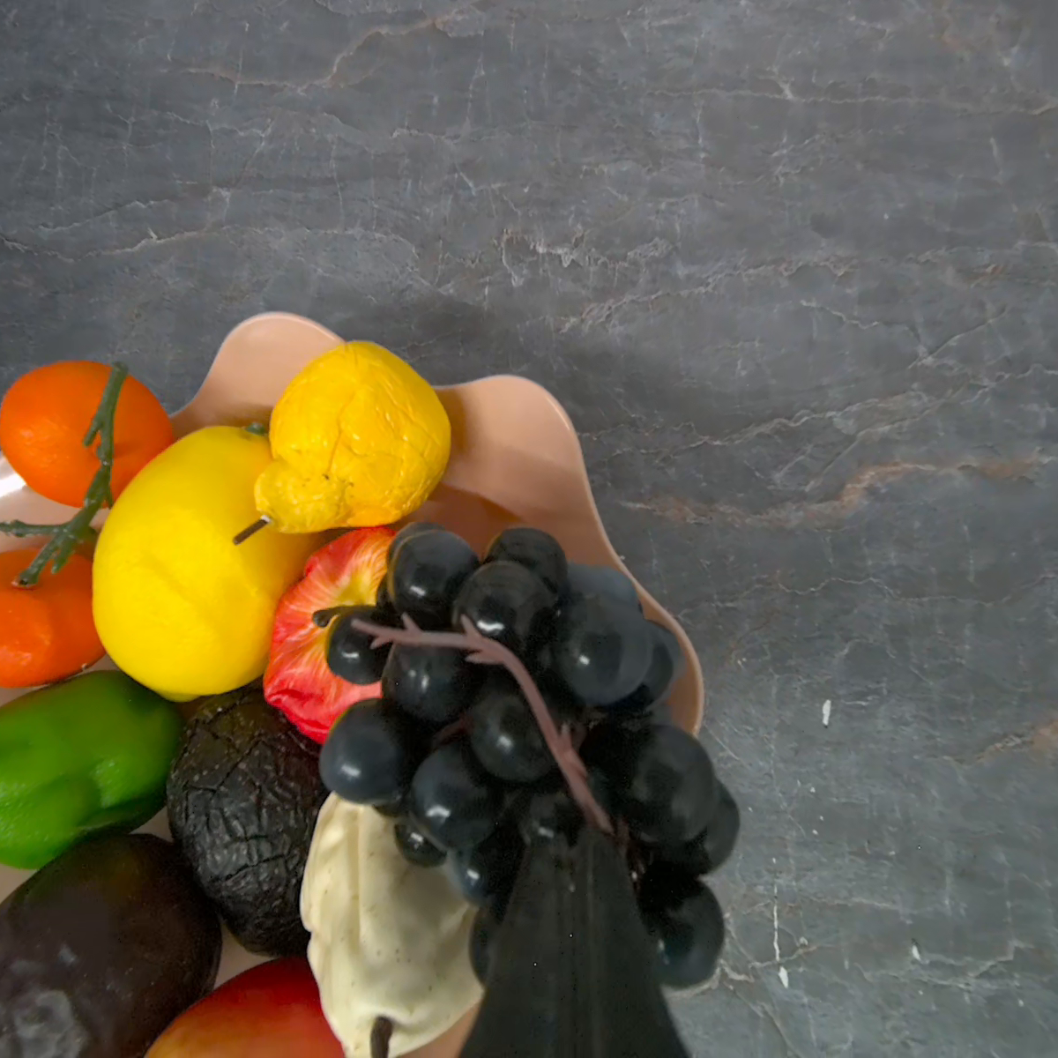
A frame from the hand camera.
### Splitting the image down the middle, would the left piece hold less or more of the avocado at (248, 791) than the right piece?
more

### If the goal is to get the avocado nearer the photo's vertical midline, should I tap its left or right side?
left

